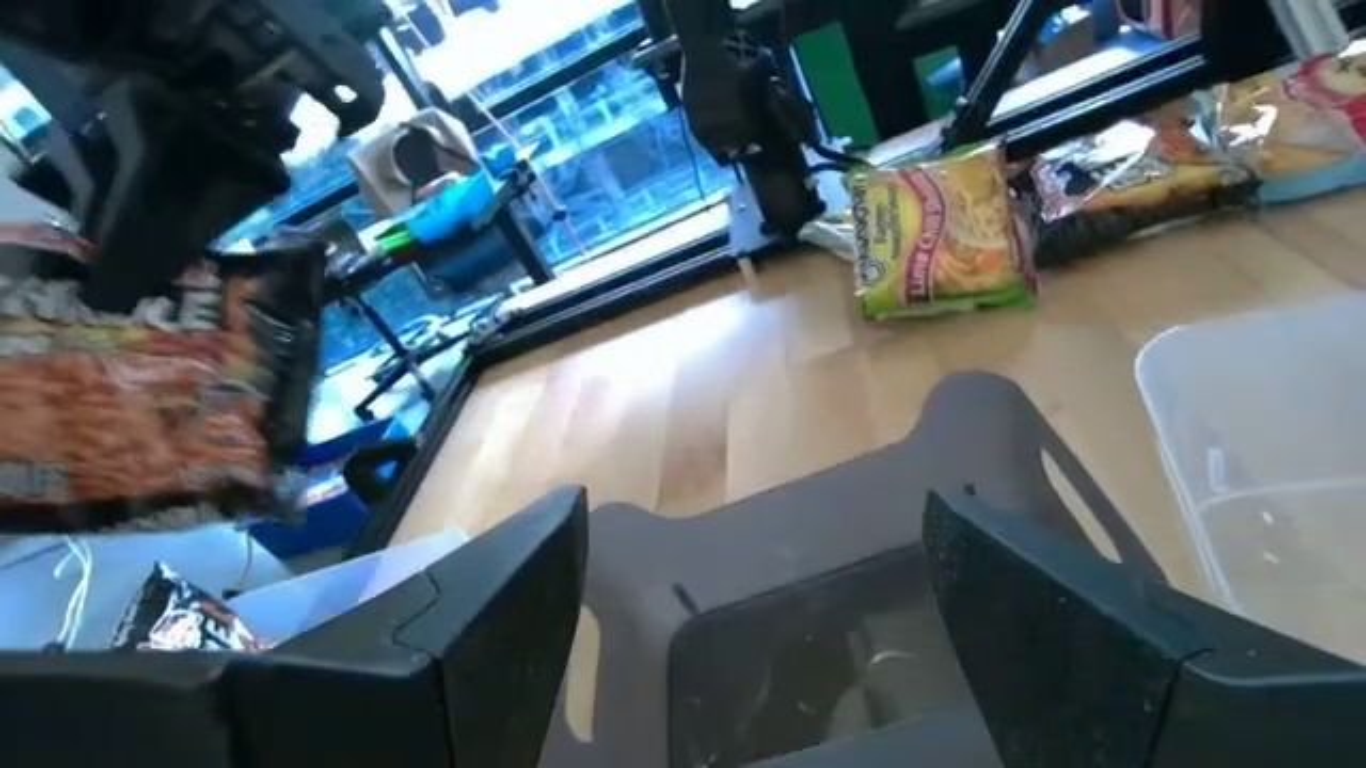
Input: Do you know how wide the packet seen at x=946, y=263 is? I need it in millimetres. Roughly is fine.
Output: Just about 100 mm.
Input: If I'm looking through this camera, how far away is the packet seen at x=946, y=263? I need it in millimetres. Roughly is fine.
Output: 438 mm.
